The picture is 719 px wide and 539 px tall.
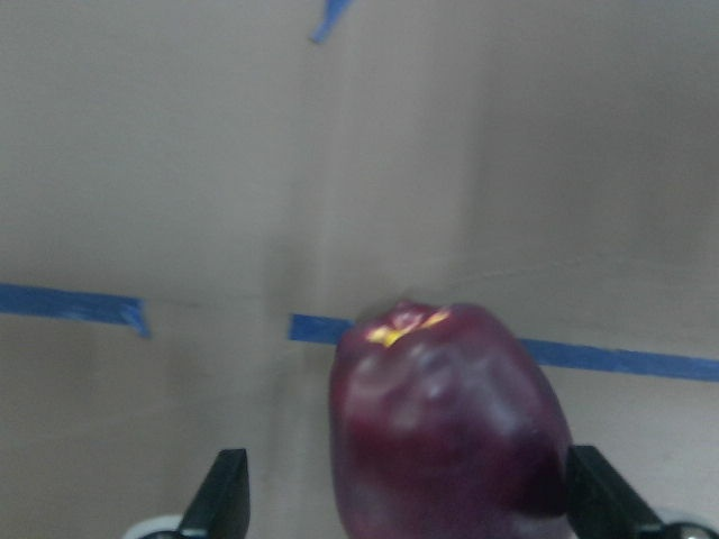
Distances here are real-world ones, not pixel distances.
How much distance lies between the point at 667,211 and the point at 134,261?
0.669ft

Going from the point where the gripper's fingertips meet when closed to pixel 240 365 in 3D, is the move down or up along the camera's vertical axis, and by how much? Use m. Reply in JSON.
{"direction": "up", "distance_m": 0.023}

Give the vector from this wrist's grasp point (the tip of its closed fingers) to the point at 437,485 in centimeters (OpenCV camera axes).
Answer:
(1.1, 1.0, 0.3)

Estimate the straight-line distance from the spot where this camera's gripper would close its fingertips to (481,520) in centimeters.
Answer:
3.1

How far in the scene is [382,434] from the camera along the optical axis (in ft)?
0.549

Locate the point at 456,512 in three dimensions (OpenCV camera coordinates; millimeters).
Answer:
(29, 75, 162)

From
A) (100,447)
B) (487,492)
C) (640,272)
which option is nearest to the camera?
(487,492)

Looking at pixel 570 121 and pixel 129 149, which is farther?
pixel 570 121

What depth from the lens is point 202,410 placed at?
0.622 feet

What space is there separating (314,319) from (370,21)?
10.6cm

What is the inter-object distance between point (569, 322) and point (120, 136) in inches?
7.04

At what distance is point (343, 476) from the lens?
175 millimetres

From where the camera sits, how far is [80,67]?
167 mm

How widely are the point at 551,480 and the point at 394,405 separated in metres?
0.054

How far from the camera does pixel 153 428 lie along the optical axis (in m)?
0.188

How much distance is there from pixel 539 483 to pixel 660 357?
9.4cm

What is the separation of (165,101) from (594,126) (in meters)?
0.156

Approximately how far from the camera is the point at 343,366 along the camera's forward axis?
0.180 metres

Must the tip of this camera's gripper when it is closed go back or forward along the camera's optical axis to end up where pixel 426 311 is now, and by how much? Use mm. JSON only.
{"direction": "forward", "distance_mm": 28}

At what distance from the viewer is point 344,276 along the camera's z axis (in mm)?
191

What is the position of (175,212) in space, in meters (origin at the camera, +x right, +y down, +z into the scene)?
(-0.064, -0.020, 0.178)

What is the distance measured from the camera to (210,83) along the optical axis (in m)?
0.174

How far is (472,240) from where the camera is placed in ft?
0.646

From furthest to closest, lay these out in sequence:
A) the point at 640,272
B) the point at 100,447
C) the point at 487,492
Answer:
the point at 640,272 > the point at 100,447 > the point at 487,492

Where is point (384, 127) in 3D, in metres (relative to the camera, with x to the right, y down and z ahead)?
(0.008, -0.051, 0.186)

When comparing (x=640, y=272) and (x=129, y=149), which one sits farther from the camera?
(x=640, y=272)

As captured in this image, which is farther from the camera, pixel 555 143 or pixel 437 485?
pixel 555 143
